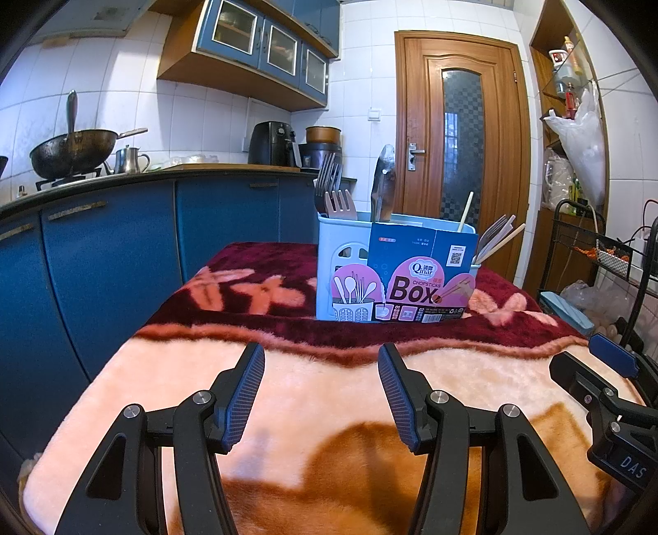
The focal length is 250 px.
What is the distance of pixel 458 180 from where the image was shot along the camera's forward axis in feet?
4.21

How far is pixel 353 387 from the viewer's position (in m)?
0.18

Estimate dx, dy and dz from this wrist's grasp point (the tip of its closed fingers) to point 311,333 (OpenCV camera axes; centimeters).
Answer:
(-1.2, 1.6, 11.4)

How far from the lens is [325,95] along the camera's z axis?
1.40 m

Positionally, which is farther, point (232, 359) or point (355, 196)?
point (355, 196)

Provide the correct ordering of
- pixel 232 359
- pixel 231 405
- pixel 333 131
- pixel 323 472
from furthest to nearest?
pixel 333 131
pixel 232 359
pixel 323 472
pixel 231 405

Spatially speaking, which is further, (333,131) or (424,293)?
(333,131)

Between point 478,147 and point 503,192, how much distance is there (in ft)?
1.01

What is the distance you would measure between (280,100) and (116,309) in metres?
1.51

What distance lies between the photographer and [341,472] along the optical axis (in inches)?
4.42

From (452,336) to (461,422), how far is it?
20.1cm

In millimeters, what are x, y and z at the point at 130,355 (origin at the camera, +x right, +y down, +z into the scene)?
(-184, 70, 184)

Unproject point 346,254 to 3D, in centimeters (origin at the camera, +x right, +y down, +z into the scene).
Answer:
(2.2, -2.7, 24.3)

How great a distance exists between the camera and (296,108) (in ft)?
4.86

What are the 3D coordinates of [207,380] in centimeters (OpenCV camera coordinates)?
(-9.0, 7.7, 17.2)

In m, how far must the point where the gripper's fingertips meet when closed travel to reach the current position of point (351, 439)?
0.07

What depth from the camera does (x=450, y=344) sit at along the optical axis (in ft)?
0.74

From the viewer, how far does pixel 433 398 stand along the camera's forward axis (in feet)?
0.24

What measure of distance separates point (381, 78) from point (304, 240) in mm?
1226

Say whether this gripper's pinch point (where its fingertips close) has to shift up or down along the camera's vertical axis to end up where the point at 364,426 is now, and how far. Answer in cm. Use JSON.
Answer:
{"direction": "down", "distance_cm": 5.9}

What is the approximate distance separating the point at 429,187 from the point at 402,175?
18.3 centimetres

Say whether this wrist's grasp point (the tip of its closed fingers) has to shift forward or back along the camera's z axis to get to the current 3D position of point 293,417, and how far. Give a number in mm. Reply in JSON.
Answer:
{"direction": "forward", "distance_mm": 20}

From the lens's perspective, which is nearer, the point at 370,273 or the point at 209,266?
the point at 370,273

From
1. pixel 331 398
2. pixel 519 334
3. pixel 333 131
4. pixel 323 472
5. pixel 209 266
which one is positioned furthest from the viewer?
pixel 333 131

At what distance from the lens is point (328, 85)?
140.2 cm

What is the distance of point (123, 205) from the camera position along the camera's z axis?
0.44 meters

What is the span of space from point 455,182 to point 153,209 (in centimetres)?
150.5
